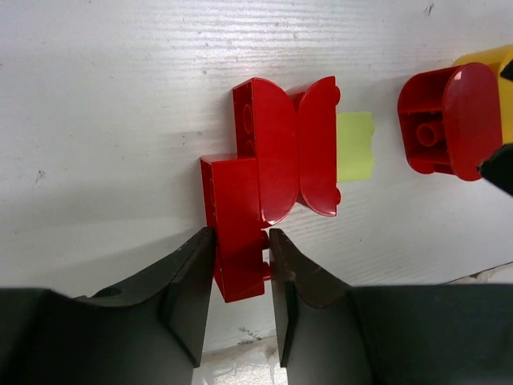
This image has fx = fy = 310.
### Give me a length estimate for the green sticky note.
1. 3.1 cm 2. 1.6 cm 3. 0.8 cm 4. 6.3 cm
1

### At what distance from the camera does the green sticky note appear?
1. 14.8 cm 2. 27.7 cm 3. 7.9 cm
1

